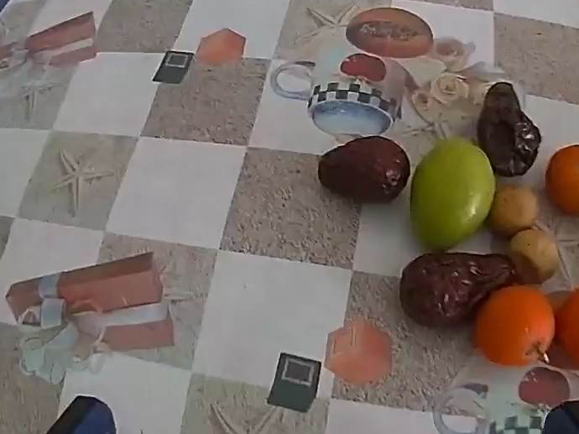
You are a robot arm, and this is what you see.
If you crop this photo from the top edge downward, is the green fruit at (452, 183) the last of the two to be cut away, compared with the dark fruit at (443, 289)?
No

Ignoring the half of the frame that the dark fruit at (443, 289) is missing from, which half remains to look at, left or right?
Right

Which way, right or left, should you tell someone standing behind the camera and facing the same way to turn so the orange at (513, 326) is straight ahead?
Right

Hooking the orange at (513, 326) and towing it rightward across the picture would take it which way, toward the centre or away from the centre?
Away from the centre

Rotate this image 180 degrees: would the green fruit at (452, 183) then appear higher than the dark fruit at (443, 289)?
No

